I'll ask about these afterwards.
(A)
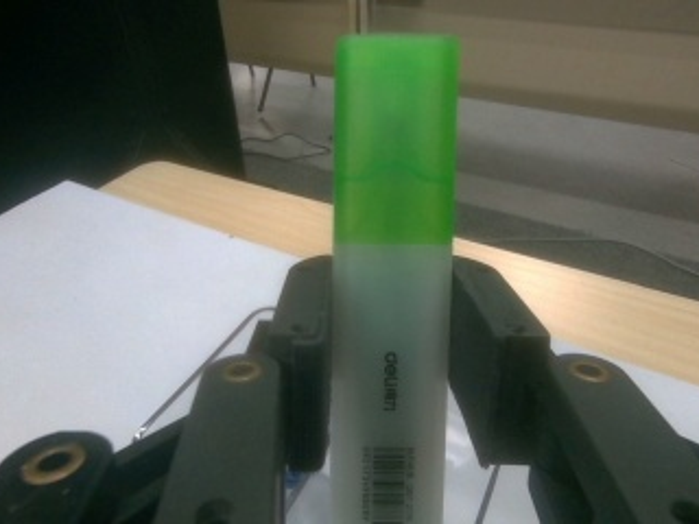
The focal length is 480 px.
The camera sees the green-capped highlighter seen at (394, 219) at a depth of 76 mm.
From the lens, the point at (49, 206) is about 401 mm away.
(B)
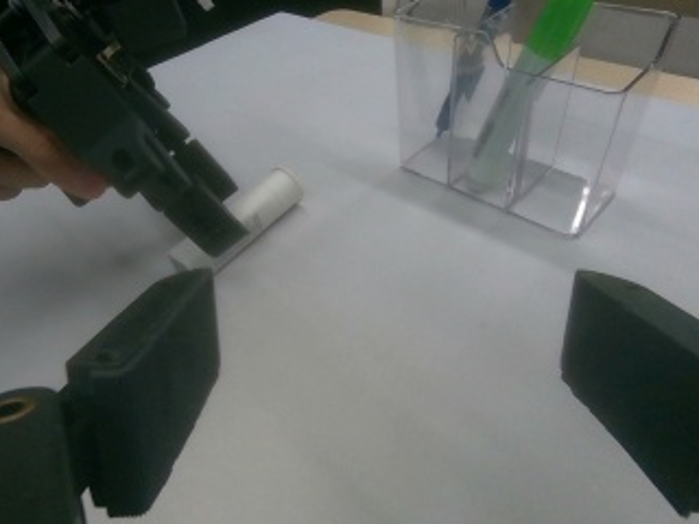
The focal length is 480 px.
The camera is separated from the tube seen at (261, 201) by 284 mm.
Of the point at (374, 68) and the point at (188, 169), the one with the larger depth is the point at (374, 68).
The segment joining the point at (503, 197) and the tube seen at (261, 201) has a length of 143 mm.
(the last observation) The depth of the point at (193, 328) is 83 mm.
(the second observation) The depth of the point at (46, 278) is 283 mm.
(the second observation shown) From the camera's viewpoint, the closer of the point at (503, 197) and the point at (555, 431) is the point at (555, 431).
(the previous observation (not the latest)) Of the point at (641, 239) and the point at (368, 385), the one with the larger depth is the point at (641, 239).
